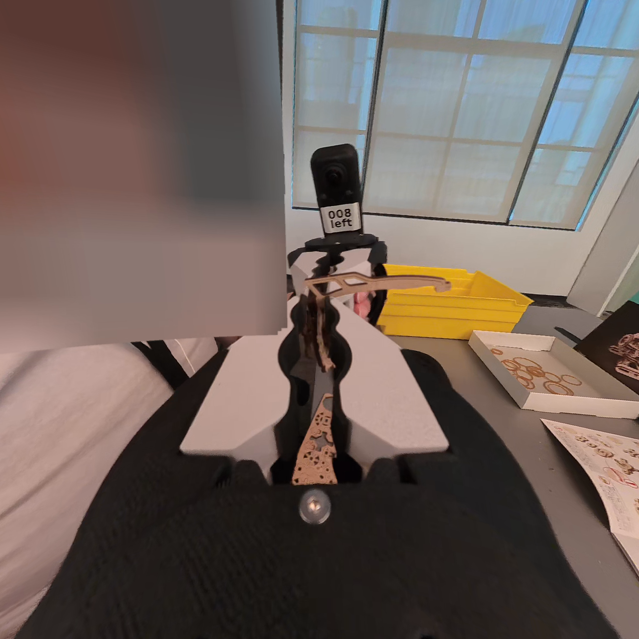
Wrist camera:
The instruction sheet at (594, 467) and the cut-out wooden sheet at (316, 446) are 32 centimeters apart.
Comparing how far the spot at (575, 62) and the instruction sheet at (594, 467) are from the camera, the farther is the spot at (575, 62).
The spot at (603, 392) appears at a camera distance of 44 centimeters.
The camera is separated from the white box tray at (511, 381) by 42 centimeters.
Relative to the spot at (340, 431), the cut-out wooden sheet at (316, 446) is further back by 25 centimeters.
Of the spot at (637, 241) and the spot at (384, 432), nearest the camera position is the spot at (384, 432).
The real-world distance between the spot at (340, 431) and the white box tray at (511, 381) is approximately 46 centimeters.
